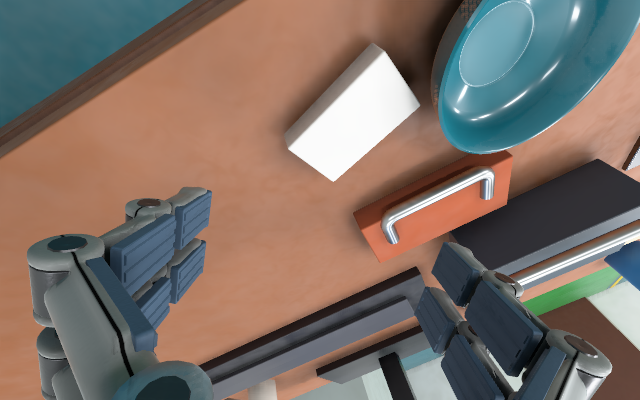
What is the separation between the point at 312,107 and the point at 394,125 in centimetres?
7.1

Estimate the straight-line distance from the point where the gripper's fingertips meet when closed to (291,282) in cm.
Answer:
27.9

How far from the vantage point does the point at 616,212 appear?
0.33 meters

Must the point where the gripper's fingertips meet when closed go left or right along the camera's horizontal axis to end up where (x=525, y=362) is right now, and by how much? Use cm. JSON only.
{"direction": "right", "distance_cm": 6.6}

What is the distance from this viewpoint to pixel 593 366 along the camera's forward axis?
7.5cm

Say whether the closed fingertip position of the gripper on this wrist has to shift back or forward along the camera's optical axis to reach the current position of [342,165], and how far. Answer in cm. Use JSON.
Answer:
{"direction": "forward", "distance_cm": 10.0}

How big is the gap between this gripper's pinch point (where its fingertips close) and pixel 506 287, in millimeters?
83

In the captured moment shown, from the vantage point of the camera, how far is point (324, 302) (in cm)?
47.8

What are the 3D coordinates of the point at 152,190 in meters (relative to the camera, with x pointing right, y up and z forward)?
(-0.149, 0.008, 0.243)

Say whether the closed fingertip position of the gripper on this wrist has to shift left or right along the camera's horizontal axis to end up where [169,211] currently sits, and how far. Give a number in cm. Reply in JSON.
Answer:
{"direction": "left", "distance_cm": 5.8}

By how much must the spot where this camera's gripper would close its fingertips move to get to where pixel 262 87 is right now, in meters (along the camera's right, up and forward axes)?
(-0.044, 0.115, 0.060)

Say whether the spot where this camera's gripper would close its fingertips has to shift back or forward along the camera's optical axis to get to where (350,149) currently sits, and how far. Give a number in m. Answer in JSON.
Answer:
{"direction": "forward", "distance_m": 0.090}

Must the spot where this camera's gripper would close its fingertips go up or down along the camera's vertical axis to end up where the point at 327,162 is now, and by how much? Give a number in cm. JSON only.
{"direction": "up", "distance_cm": 6.3}

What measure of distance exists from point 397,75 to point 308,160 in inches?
3.71

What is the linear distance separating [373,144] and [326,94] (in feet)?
0.19

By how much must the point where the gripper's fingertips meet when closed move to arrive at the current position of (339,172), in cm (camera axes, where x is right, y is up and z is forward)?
(1.8, 5.5, 10.5)

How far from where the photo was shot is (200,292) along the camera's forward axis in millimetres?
366

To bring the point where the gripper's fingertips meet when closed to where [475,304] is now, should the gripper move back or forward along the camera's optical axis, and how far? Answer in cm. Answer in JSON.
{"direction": "back", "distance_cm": 3.6}

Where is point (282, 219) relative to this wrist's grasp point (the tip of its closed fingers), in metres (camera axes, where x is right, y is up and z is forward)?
(-0.043, 0.008, 0.163)

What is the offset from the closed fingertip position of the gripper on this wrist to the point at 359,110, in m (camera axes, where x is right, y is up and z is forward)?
(0.030, 0.100, 0.067)
